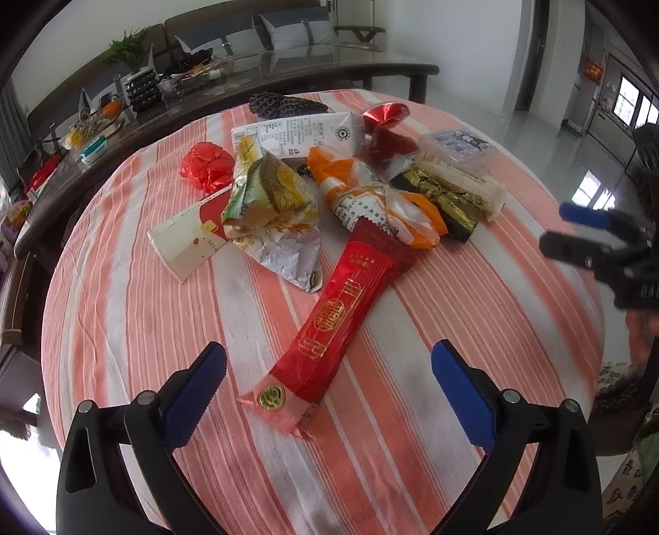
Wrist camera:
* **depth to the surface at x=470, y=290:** 15.4 cm.
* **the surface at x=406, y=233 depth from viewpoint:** 15.2 cm.
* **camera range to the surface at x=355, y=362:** 13.3 cm.
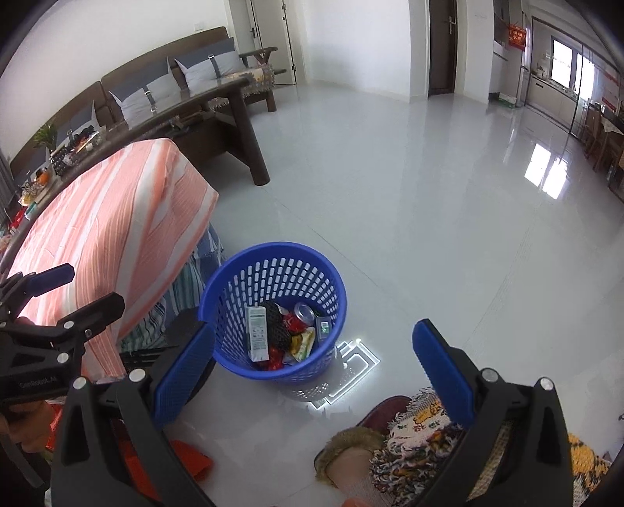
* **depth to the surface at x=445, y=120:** 144.6 cm.
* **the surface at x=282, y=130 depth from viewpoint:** 144.4 cm.
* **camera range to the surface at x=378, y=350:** 55.0 cm.
